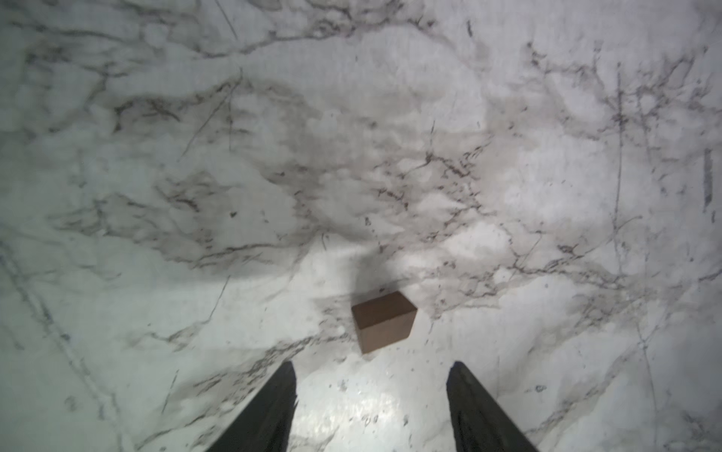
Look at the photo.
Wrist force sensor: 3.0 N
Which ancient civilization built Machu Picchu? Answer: Machu Picchu was built by the Inca in the 15th century.
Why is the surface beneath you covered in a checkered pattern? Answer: It isn't checkered; the surface has a veined, marble-like pattern.
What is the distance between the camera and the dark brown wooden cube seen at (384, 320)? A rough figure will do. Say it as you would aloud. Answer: one hundred twenty-four millimetres
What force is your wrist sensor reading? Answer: 3.0 N
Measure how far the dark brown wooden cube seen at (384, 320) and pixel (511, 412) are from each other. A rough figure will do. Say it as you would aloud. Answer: one hundred twenty-five millimetres
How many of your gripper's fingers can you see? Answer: Two
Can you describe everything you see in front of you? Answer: I see a pale, marble-patterned surface with grey and brownish veins running across it. A small brown block sits on it, and the two dark tips of my gripper show at the bottom edge of the view. The corners of the picture are darker than the middle.
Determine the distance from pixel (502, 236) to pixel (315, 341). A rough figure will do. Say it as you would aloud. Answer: one hundred twenty-six millimetres
